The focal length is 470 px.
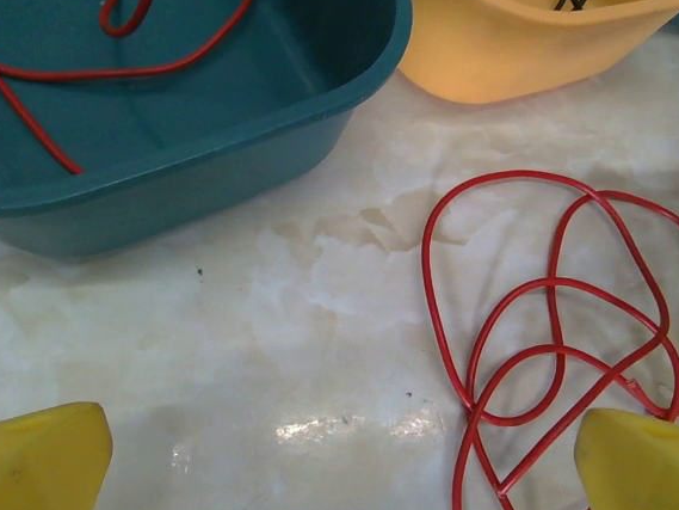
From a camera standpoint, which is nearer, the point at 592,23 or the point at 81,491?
the point at 81,491

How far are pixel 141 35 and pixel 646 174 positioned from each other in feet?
0.809

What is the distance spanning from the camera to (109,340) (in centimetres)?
15.5

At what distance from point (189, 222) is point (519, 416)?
0.140m

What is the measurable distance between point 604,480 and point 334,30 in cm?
17.7

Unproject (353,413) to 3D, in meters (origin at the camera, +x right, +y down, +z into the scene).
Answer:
(0.005, 0.056, 0.164)

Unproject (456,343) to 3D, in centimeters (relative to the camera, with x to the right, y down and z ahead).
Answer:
(4.5, 3.4, 18.1)

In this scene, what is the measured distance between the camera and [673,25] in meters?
0.278

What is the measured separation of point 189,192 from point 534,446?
0.151 meters

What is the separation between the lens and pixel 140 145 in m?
0.179

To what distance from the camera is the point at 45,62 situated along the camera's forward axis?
18.3cm

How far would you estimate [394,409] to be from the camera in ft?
0.549

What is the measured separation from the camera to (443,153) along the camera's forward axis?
0.696 feet

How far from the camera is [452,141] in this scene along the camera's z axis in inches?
8.50

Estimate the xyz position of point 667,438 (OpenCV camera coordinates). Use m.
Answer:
(0.054, 0.030, 0.077)

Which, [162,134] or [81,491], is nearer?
[81,491]

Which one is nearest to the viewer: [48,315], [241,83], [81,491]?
[81,491]

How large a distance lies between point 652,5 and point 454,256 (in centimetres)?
11.8

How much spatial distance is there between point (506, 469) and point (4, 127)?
222 mm

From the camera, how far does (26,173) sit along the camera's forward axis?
0.544ft

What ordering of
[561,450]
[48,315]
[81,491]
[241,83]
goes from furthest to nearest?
[241,83]
[561,450]
[48,315]
[81,491]

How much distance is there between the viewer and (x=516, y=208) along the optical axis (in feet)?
0.690

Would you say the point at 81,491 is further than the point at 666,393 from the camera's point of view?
No
